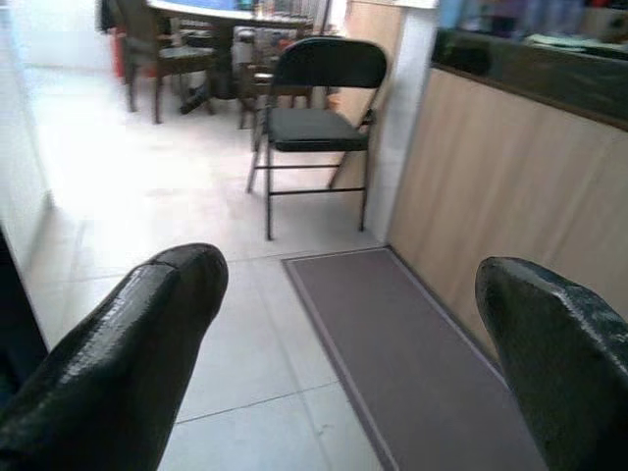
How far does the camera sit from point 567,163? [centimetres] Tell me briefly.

It's about 90.3 centimeters away.

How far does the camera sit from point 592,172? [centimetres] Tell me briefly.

It's about 86.0 centimeters away.

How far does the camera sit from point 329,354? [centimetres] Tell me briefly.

It's about 110.9 centimeters away.

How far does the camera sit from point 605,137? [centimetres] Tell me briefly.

It's about 83.4 centimeters away.

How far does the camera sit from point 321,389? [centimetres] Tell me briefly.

It's about 101.4 centimeters away.

